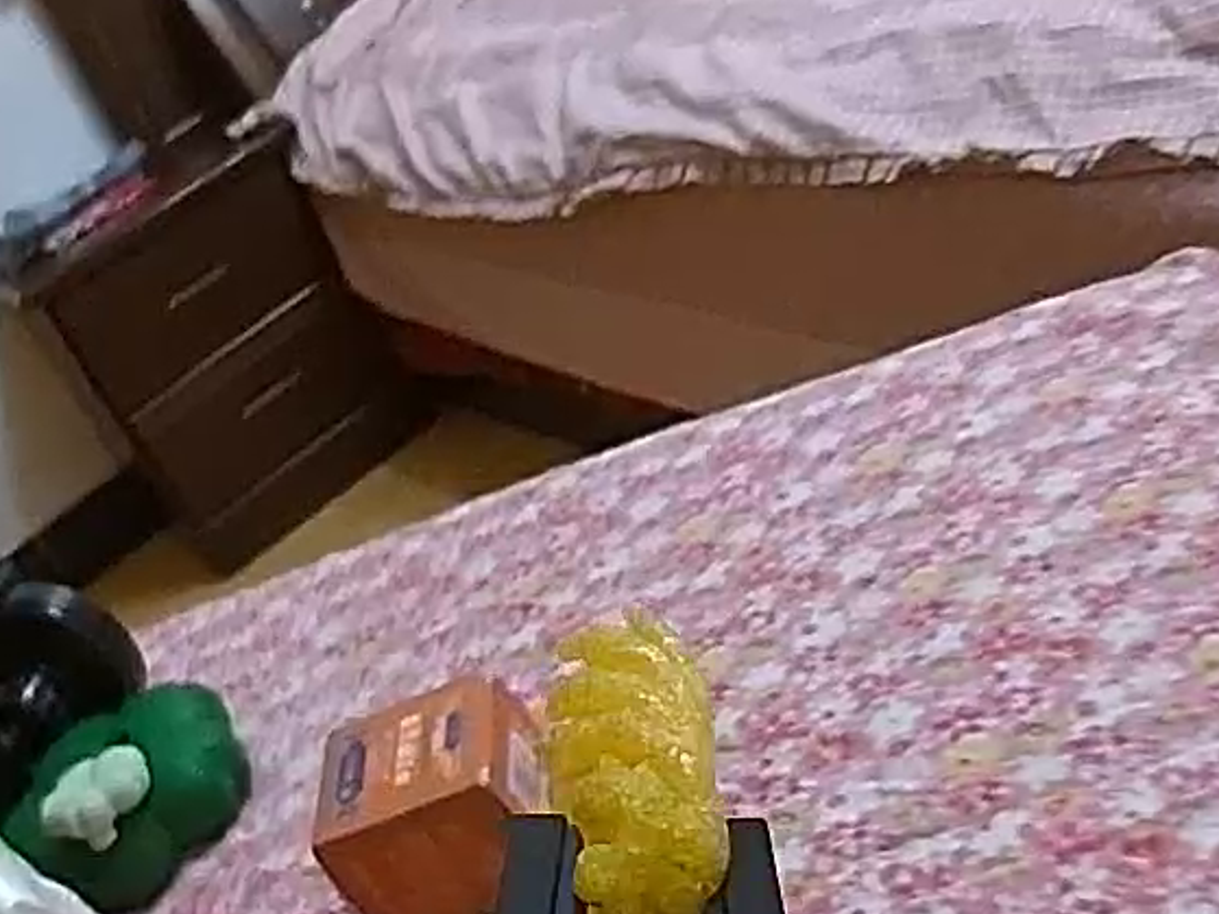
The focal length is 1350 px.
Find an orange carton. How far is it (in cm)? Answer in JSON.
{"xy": [419, 790], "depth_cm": 29.8}
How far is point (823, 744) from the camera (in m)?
0.321
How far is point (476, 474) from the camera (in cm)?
179.7
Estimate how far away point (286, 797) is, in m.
0.399
